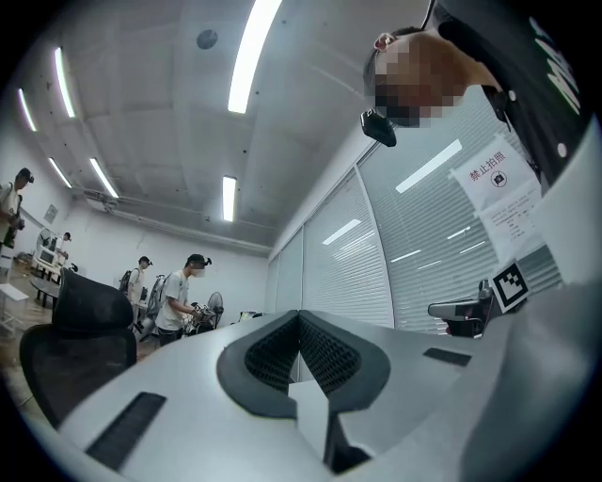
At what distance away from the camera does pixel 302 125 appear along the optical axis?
1.817 meters

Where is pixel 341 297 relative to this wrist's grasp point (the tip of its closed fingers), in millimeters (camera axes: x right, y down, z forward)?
(312, 383, 889)

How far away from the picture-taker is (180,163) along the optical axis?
2.310 m

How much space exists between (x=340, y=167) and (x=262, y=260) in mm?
3543

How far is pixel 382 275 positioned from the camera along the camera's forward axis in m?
0.727

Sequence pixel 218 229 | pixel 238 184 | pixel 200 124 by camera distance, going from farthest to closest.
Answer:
pixel 218 229 → pixel 238 184 → pixel 200 124

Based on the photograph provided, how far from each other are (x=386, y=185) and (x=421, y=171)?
0.826 feet

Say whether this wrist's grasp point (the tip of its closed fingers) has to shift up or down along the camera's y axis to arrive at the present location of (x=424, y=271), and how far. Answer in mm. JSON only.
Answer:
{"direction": "down", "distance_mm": 92}

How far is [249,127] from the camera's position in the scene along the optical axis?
6.230 ft

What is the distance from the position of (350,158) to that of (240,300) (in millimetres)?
3976

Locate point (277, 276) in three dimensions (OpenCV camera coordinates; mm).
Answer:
(-442, 749, 2856)

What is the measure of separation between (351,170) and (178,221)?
14.624 feet

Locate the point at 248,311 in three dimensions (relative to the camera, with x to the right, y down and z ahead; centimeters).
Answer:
(-138.7, 195.5, 353.9)

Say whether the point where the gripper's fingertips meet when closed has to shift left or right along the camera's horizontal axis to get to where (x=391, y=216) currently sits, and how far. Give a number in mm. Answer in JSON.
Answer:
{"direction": "right", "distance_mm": 541}

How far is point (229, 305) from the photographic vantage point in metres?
3.378

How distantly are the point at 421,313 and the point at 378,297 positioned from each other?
25.5 cm

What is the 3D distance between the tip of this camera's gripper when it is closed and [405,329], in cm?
74.6

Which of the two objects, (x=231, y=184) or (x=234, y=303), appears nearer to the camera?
(x=231, y=184)

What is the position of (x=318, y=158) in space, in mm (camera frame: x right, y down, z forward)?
(304, -1301, 2070)

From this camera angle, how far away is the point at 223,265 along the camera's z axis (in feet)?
11.996

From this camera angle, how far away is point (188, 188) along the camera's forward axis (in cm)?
295.7

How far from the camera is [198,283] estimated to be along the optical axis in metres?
3.191

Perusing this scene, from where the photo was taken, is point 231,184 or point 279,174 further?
point 279,174

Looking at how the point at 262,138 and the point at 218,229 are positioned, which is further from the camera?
the point at 218,229

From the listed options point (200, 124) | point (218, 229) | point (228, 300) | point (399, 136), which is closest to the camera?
point (399, 136)

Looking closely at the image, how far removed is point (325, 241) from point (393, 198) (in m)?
0.767

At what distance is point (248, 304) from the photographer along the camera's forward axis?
11.806 ft
